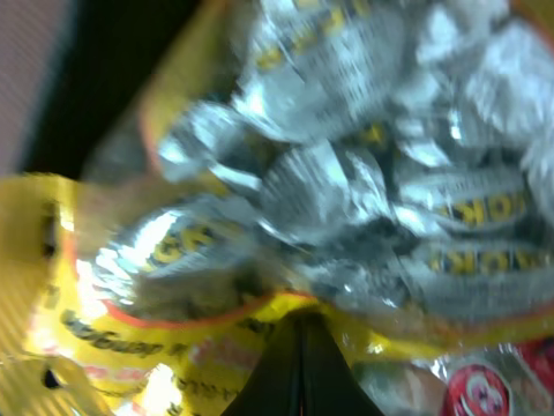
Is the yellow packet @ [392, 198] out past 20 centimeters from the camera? no
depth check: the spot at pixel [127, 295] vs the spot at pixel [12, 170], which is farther I'd go with the spot at pixel [12, 170].
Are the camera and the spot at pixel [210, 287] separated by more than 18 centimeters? no
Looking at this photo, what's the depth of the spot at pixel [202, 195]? 8.3 centimeters.
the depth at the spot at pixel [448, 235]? Roughly 7.3 centimeters.
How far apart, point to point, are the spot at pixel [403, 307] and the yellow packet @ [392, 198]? About 2.5 centimeters, straight-line.
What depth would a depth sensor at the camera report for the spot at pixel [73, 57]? Looks like 16.3 centimeters.
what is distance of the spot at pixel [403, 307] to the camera 8.0 centimeters or so.
